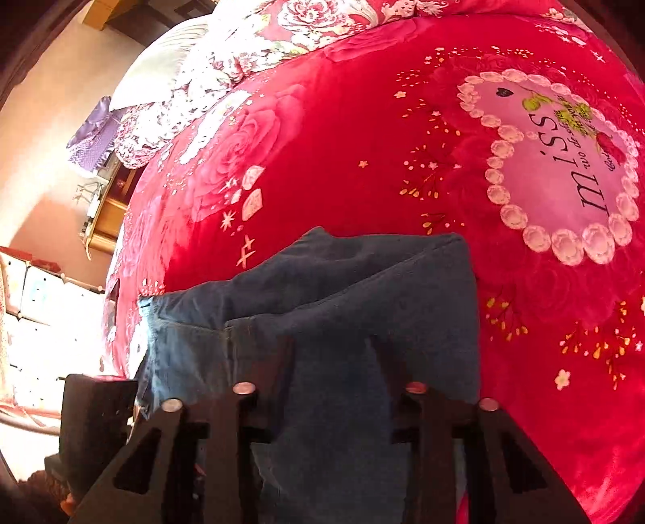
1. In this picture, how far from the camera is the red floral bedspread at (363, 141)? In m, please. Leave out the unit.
0.217
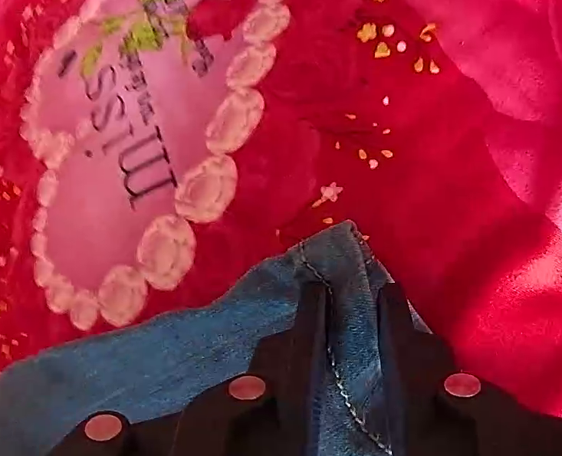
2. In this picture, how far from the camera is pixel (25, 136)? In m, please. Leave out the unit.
0.278
